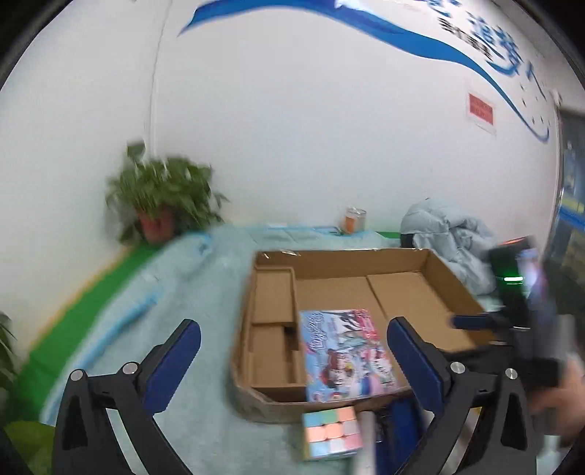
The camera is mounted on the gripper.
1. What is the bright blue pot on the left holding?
The pot is reddish-brown, not blue; it holds a leafy green plant.
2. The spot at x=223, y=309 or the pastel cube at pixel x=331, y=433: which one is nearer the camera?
the pastel cube at pixel x=331, y=433
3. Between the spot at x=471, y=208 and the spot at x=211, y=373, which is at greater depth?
the spot at x=471, y=208
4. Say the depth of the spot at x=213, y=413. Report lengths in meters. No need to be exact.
0.27 m
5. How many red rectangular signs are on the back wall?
One
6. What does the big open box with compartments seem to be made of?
Cardboard
